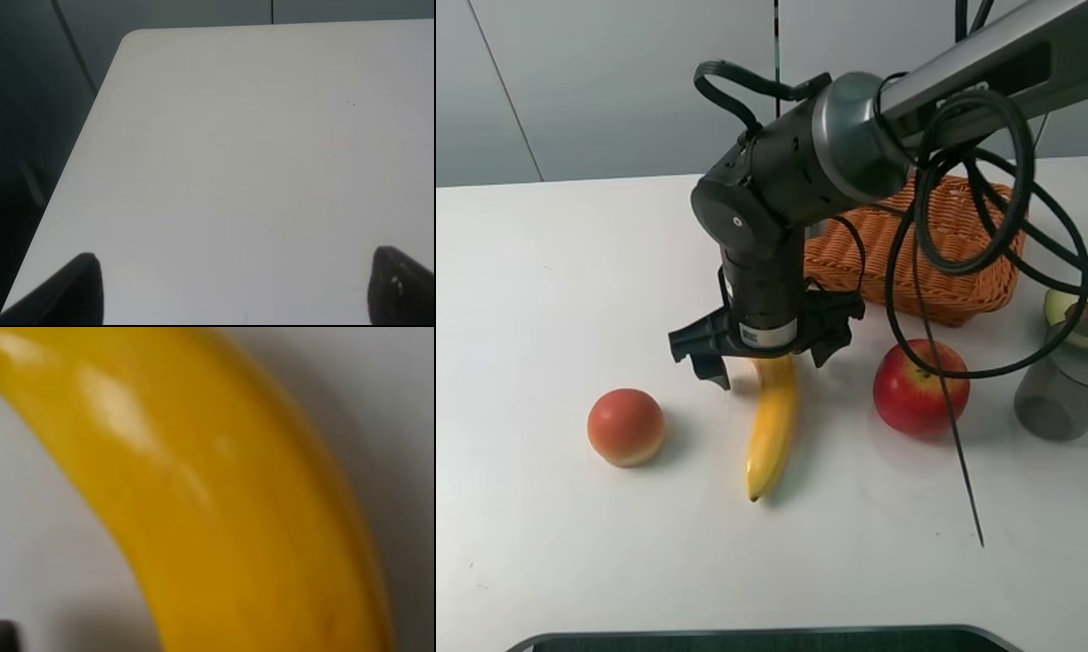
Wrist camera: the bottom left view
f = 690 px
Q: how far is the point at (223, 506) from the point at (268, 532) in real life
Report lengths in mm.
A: 7 mm
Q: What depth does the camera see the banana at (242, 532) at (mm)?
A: 90 mm
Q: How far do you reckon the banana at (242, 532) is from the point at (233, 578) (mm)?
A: 6 mm
